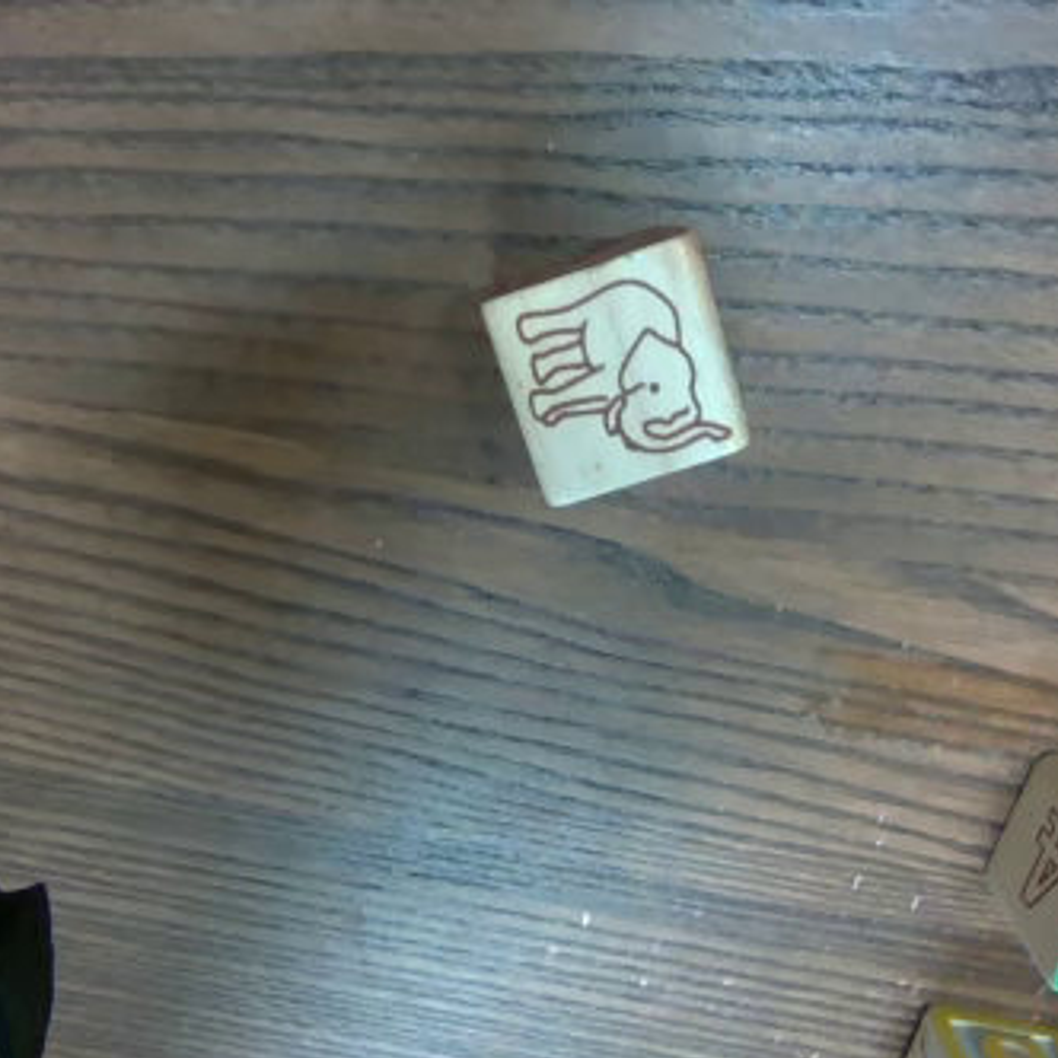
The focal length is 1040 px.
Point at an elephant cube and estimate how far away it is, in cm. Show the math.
Location: (610, 371)
Opposite edges: (585, 264), (655, 475)
Size in pixels = √((655 - 585)² + (475 - 264)²) = 222 px
True size ≈ 3.0 cm
Distance from the camera = focal length · true size / size in pixels = 1040 · 3.0 / 222 = 14.1 cm
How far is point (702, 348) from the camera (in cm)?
13.8
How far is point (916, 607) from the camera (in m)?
0.18
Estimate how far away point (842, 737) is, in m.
0.19
